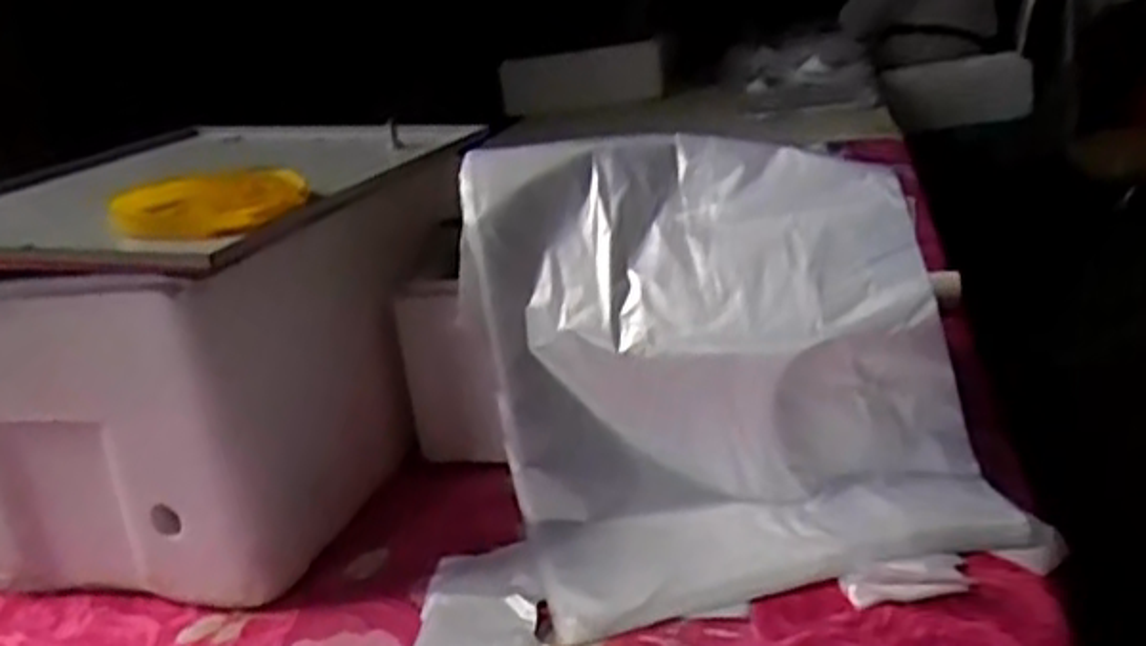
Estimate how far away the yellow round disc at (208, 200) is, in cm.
72.7
